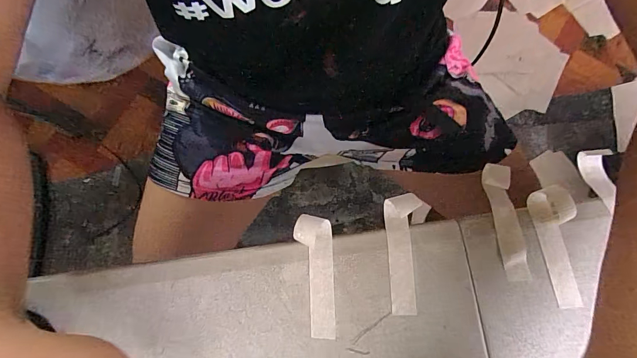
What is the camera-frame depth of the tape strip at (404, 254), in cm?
26.2
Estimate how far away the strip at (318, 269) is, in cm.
26.3
